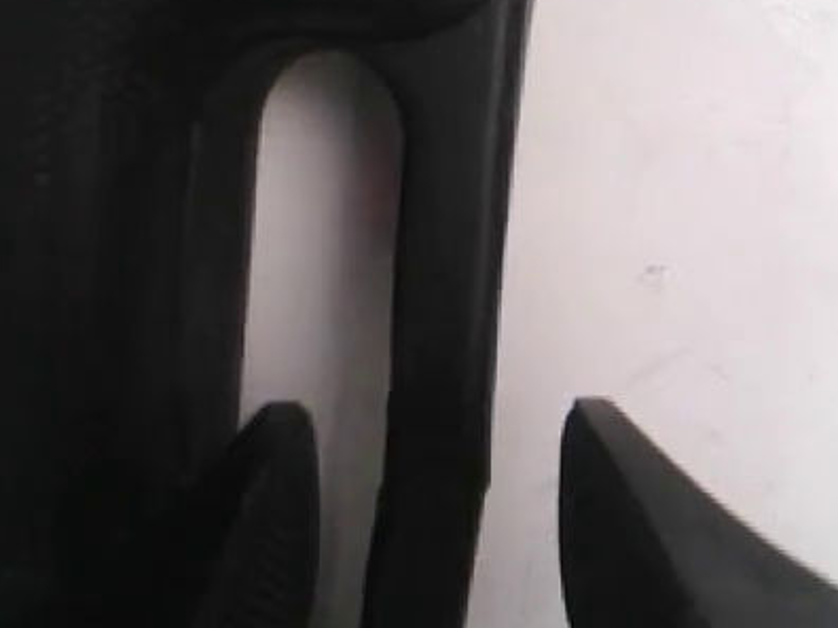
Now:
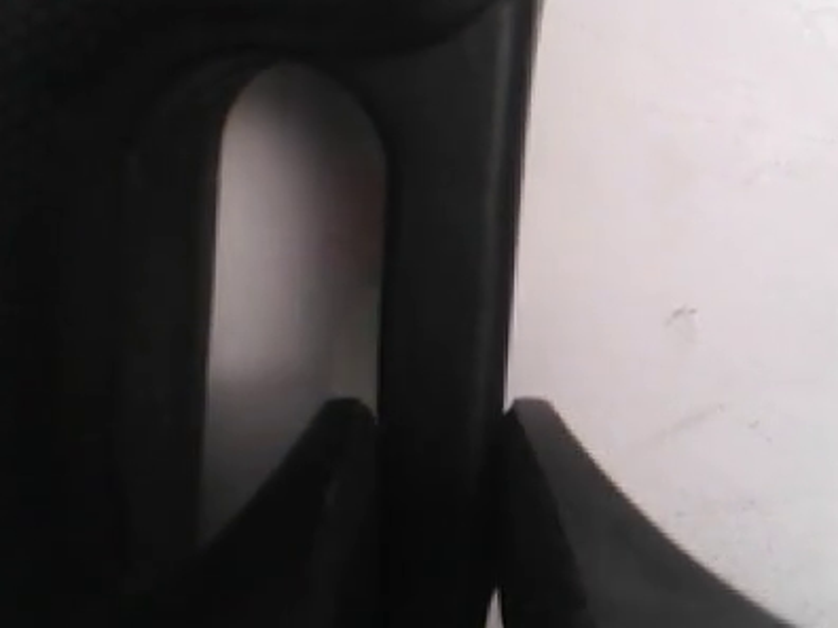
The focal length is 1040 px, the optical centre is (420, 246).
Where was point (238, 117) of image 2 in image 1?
[276, 97]
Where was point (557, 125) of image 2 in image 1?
[546, 107]
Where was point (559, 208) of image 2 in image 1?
[548, 178]
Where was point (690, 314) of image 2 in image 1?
[660, 269]
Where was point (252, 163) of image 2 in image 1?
[287, 138]
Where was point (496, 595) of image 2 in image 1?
on the gripper
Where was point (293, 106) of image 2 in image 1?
[319, 90]
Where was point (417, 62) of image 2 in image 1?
[427, 43]
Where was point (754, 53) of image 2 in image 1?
[714, 45]
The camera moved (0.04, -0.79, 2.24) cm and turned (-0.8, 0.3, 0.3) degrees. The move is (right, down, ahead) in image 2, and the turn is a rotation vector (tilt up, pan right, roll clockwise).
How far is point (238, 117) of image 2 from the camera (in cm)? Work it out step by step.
Match in image 1: (276, 97)
Lens distortion: small
Without the rotation = (276, 97) rotated by (0.8, -0.3, -0.3) degrees = (269, 83)
Parallax in y = 83 − 117 = -34 px
Pixels from centre = 83 − 246 = -163 px
Depth = (focal length × move down − pixels from centre × move ahead) / parallax = (1040 × (-0.79) − (-163) × 2.24) / (-34) = (-821.6 − (-365.12)) / (-34) = -456.48 / (-34) = 13.4 cm
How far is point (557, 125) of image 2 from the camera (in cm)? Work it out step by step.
Match in image 1: (546, 107)
Lens distortion: small
Without the rotation = (546, 107) rotated by (0.8, -0.3, -0.3) degrees = (540, 92)
Parallax in y = 92 − 125 = -33 px
Pixels from centre = 92 − 246 = -154 px
Depth = (focal length × move down − pixels from centre × move ahead) / parallax = (1040 × (-0.79) − (-154) × 2.24) / (-33) = (-821.6 − (-344.96)) / (-33) = -476.64 / (-33) = 14.4 cm
